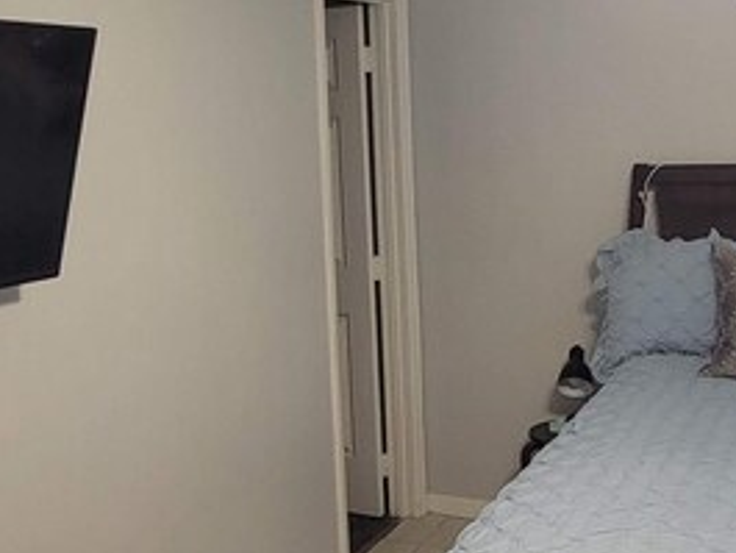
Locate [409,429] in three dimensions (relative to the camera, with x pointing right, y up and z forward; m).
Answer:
(0.16, -0.58, 4.28)

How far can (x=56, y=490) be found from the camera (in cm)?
248

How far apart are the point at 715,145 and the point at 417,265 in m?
1.13

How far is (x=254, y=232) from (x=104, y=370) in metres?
0.71

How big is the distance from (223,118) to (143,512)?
3.41ft

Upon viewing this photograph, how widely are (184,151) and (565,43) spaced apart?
61.9 inches

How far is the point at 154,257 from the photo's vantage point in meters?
2.77

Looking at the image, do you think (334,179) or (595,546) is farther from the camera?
(334,179)

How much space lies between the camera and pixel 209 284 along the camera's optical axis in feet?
9.82

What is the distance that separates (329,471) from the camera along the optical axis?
3.63 meters

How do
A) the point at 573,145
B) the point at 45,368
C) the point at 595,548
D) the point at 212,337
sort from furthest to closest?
the point at 573,145 > the point at 212,337 > the point at 45,368 > the point at 595,548

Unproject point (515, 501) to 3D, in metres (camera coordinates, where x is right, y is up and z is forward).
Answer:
(0.30, -0.46, 2.32)

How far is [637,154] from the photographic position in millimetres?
3811

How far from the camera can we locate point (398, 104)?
400cm

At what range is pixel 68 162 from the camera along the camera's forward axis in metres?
2.29

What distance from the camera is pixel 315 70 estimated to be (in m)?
3.43

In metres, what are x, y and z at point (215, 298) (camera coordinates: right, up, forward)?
(-0.40, -0.06, 3.02)

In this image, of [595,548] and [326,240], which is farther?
[326,240]

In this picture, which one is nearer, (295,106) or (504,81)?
(295,106)

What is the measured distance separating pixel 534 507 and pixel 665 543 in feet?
0.99

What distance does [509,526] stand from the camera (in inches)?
85.8

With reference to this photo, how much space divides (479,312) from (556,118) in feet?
2.49

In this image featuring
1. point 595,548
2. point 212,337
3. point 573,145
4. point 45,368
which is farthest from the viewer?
point 573,145
